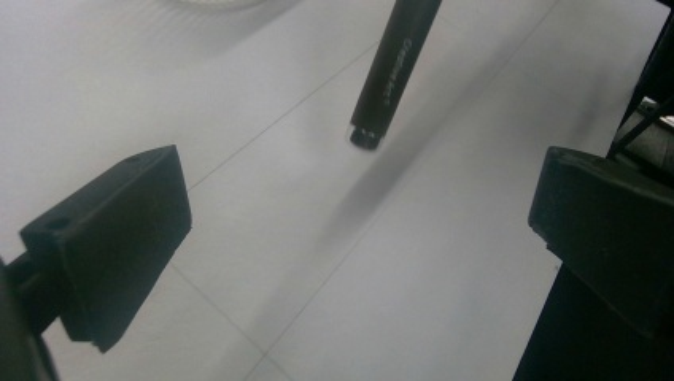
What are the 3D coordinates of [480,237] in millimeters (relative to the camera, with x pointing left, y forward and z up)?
(-91, 218, -29)

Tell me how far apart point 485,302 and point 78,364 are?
0.677 feet

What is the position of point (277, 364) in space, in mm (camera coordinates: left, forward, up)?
(29, 165, -84)

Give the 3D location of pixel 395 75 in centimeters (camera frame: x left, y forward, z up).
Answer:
(-2.6, 15.4, 5.2)

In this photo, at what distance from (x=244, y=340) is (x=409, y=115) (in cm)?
18.4

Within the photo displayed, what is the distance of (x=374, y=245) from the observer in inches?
7.98

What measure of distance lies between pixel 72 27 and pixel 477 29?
0.326m

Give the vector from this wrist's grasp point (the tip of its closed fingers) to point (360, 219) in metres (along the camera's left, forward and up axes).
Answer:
(-0.009, 0.101, -0.022)

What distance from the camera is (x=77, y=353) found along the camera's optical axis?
0.503 ft

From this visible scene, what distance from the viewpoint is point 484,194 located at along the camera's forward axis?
9.20 inches

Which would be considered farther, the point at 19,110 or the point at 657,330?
the point at 19,110

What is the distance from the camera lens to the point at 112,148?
0.201 metres

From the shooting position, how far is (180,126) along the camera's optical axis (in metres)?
0.216

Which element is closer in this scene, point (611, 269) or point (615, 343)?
point (611, 269)

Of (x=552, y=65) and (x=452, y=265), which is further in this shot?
(x=552, y=65)

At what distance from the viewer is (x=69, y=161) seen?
0.193m

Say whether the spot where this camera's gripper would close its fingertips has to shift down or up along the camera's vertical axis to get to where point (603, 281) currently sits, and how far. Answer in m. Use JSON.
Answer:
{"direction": "down", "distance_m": 0.023}

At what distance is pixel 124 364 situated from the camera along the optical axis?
154 mm

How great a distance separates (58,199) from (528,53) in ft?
1.234

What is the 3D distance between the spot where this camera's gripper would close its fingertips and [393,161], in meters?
0.130

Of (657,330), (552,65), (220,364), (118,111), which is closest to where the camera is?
(657,330)

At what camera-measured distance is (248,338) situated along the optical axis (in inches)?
6.62

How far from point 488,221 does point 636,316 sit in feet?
0.548

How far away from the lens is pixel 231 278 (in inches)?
7.08

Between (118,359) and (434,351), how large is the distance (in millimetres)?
153

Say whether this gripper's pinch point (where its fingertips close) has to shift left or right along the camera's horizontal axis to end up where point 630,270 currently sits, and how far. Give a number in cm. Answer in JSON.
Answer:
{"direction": "right", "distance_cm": 5.0}

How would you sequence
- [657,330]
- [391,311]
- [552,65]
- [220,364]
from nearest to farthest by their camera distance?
[657,330] < [220,364] < [391,311] < [552,65]
